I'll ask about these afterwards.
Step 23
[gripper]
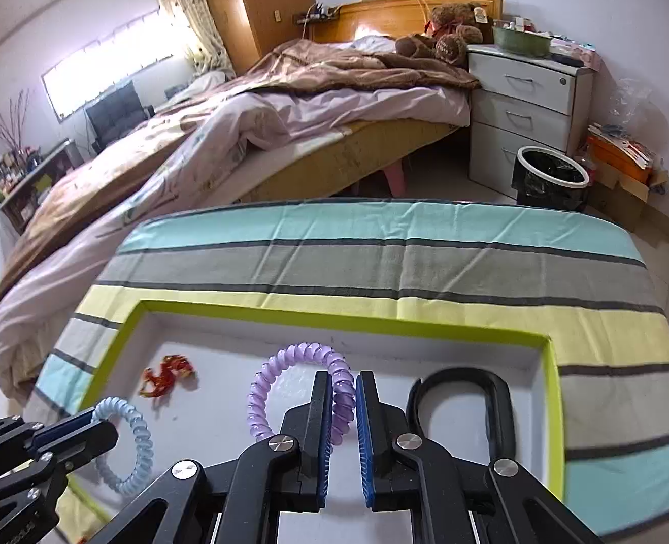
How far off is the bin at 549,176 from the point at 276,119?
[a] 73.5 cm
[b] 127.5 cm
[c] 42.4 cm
a
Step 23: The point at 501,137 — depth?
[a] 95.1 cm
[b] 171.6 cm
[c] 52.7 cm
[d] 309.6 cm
a
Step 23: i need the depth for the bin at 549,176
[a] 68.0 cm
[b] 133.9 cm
a
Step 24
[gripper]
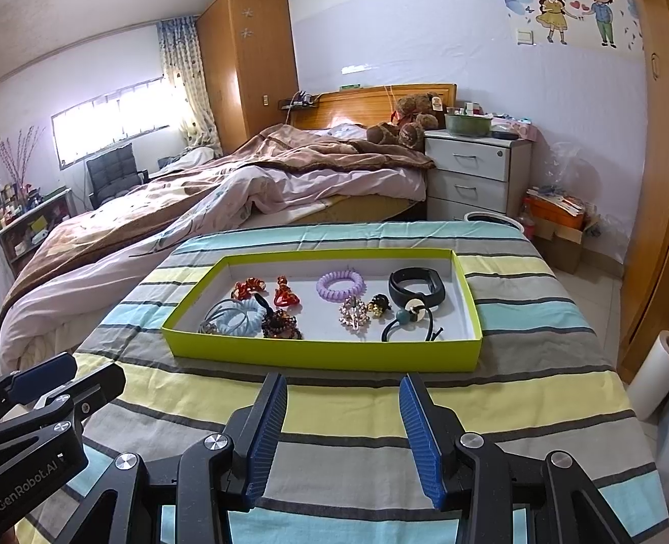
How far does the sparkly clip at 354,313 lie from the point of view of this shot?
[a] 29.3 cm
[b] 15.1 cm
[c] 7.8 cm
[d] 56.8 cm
a
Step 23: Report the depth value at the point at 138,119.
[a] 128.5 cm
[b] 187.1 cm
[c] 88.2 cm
b
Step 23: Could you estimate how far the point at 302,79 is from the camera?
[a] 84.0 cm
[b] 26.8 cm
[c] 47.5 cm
a
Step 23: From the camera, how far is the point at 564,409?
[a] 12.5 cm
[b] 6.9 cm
a
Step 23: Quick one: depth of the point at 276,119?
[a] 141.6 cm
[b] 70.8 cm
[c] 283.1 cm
b
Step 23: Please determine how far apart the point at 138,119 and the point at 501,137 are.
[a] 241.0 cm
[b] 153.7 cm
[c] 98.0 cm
a
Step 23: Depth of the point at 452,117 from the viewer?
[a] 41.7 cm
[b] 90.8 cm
b
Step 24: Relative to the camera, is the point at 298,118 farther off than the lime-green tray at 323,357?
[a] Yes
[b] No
a
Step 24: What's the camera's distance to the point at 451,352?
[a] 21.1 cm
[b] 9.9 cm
a
